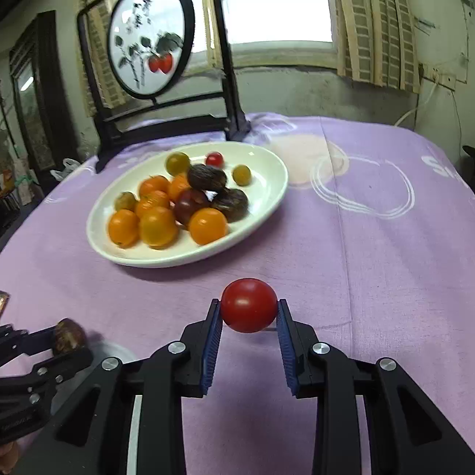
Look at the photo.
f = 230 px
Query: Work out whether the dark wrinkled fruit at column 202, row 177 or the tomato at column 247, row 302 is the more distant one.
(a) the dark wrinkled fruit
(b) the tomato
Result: (a)
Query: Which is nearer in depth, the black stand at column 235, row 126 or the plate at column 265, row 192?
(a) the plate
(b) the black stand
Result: (a)
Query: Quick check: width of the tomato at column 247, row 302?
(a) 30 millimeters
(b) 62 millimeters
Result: (a)
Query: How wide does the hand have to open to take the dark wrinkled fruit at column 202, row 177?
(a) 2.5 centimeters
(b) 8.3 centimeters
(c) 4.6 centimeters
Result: (a)
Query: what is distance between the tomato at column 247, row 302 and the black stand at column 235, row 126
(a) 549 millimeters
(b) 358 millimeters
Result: (b)
